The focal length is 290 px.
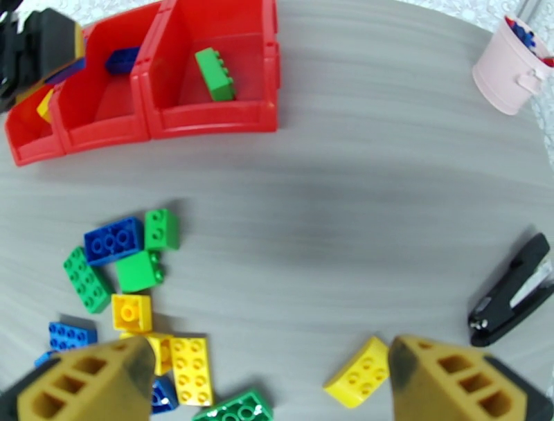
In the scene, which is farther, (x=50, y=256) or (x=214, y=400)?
(x=50, y=256)

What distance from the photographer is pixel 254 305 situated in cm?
23.3

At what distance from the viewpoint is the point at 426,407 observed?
0.196ft

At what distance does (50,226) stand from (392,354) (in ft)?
1.194

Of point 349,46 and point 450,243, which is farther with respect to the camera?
point 349,46

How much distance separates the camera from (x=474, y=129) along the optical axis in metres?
0.266

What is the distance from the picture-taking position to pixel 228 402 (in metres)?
0.192

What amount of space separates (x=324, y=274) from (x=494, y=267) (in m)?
0.183

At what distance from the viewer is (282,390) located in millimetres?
211

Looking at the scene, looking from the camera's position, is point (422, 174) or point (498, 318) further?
point (422, 174)

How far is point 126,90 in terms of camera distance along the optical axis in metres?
0.305

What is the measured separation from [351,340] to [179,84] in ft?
1.017

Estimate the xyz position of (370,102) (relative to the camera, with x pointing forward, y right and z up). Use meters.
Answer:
(0.279, 0.100, 0.115)

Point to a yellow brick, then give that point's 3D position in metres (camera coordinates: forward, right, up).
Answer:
[356, 381], at (0.189, 0.064, -0.132)

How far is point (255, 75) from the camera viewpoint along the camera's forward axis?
29.5cm

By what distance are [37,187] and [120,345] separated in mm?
349

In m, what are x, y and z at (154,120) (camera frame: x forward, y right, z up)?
(0.237, -0.110, 0.083)

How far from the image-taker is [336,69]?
29.4 cm
